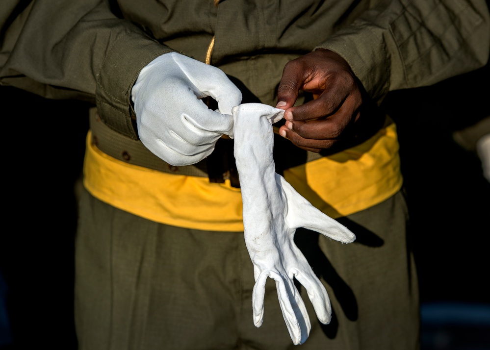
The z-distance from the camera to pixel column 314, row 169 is 782 mm.
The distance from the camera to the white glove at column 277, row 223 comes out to 680 mm.
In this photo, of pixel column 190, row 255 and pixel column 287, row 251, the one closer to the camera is pixel column 287, row 251.
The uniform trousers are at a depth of 799 mm.
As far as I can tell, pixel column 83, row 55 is 758 mm from the camera.
